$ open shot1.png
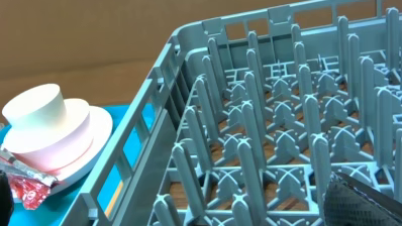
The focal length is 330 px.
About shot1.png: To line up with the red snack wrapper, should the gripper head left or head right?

left

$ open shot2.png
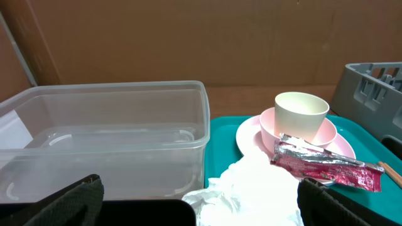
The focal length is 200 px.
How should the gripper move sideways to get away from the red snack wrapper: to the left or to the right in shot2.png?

left

